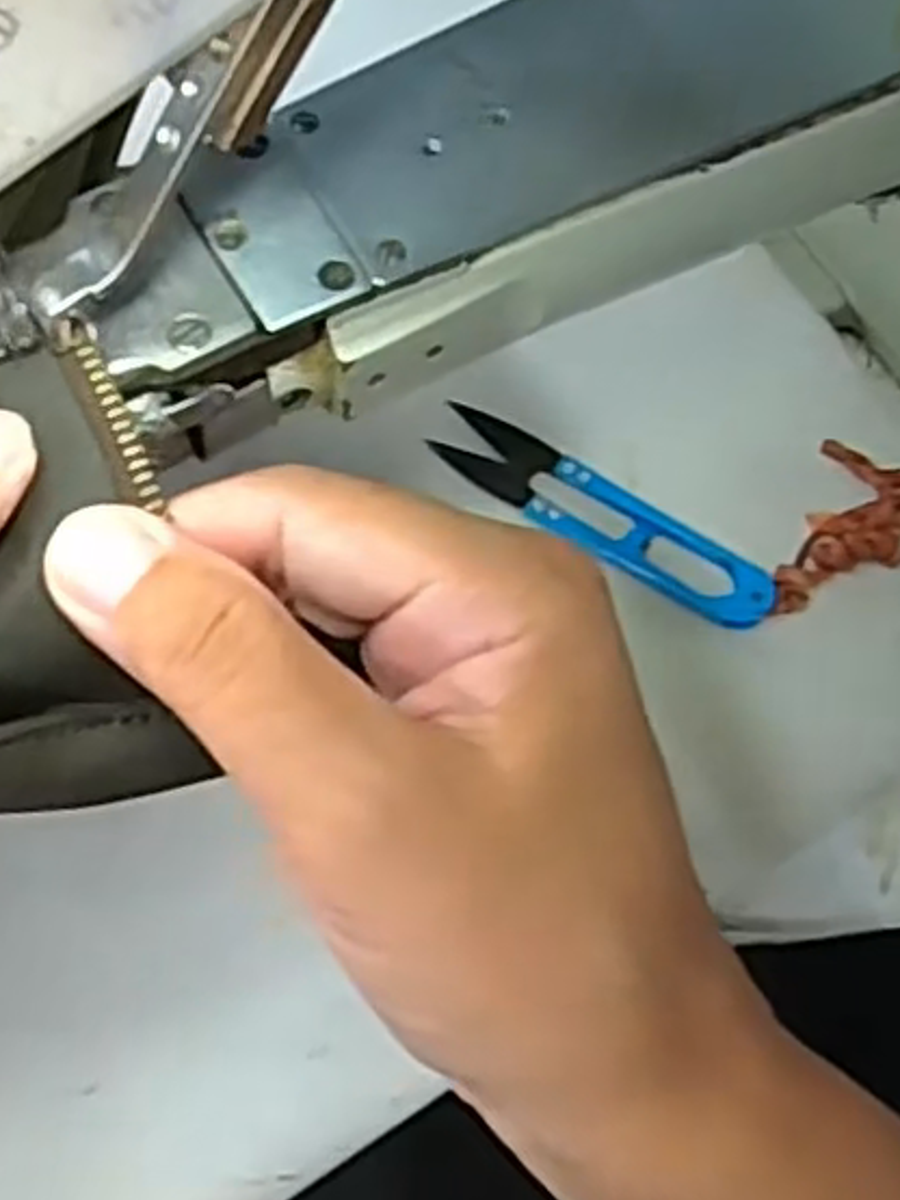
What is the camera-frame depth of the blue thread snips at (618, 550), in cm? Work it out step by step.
Edges: (434, 441), (756, 626)
True size across the view ≈ 10.1 cm
Size in pixels = √((756 − 434)² + (626 − 441)²) = 371 px
Focal length ≈ 1350 px
Depth = focal length × true size ÷ size in pixels = 1350 × 10.1 ÷ 371 = 36.8 cm
